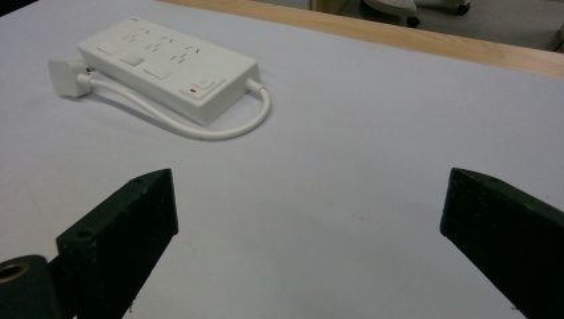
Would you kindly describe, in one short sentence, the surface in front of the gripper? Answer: It is a smooth, pale tabletop with a light wooden edge.
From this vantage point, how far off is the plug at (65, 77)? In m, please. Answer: 0.30 metres
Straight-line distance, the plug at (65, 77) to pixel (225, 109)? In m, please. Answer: 0.17 metres
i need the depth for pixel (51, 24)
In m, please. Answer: 0.44 metres
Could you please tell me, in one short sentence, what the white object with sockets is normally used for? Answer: It is normally used to supply electricity to several devices from one wall outlet.
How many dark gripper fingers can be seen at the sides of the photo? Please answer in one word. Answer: Two
